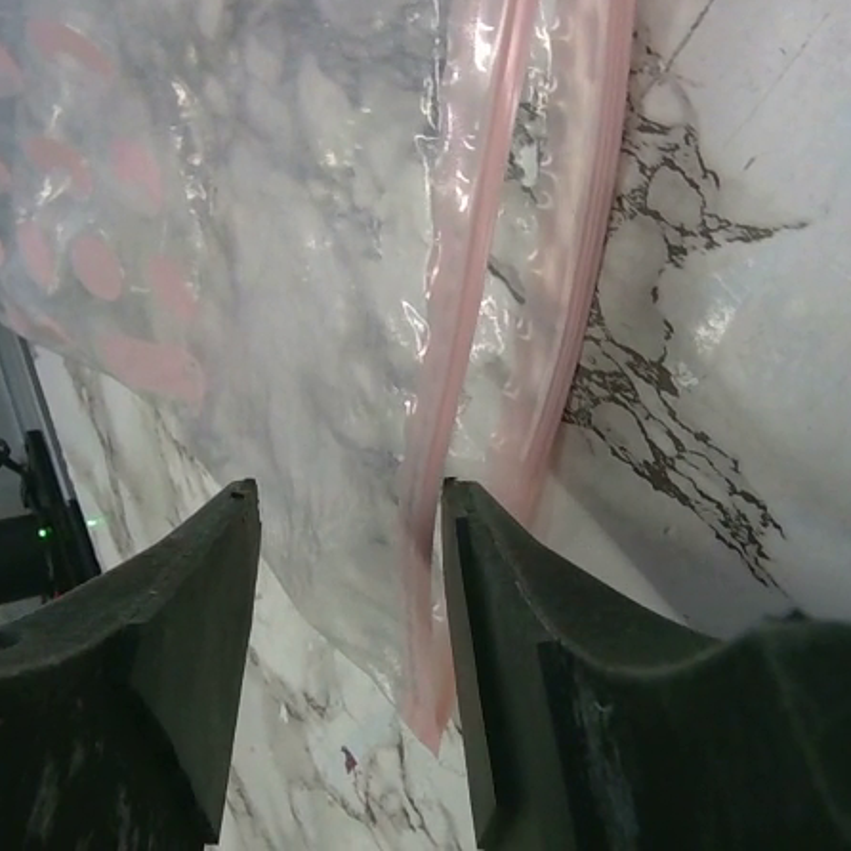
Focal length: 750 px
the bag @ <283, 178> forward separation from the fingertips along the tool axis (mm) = 127
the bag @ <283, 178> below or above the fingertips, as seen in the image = above
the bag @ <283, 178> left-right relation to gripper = left
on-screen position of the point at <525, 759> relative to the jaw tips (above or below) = below
